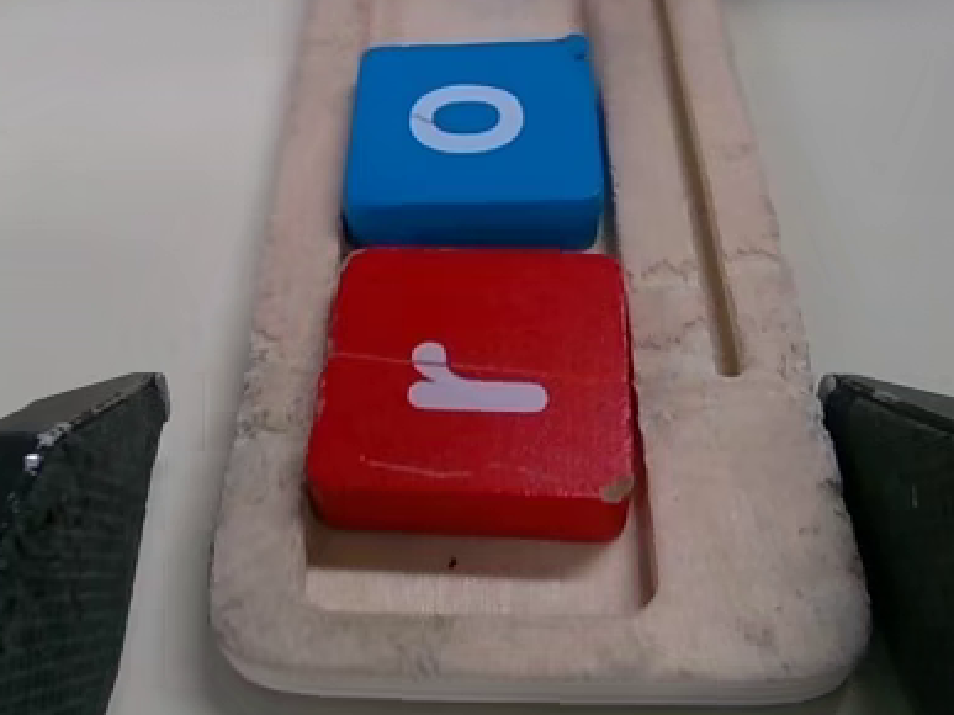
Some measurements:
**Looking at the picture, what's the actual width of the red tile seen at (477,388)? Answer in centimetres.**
Roughly 2.8 centimetres.

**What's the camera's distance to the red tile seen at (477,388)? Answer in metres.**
Approximately 0.088 metres.

